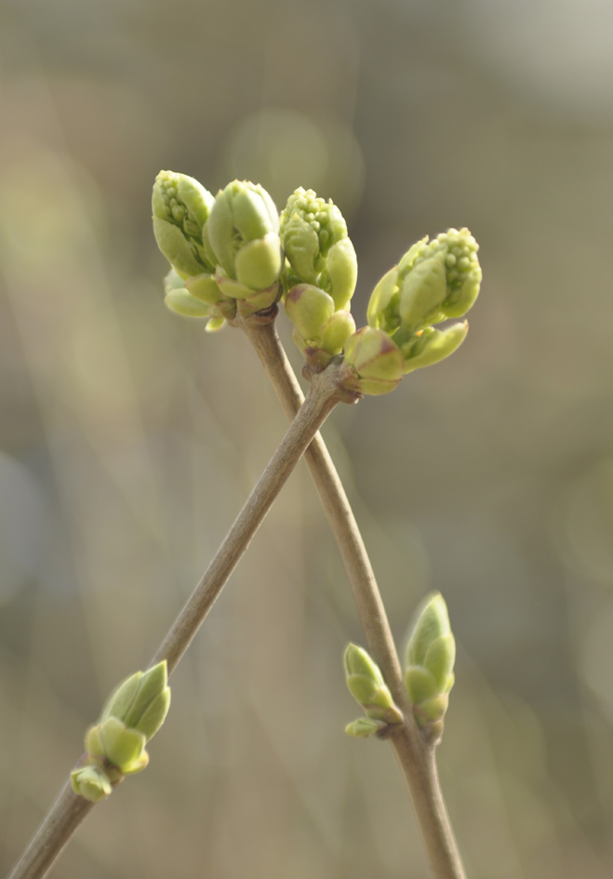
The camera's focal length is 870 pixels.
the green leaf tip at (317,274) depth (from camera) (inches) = 3
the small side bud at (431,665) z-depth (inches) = 4
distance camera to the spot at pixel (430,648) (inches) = 4
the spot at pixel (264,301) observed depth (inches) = 3
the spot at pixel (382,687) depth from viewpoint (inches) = 4
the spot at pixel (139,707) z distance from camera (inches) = 3
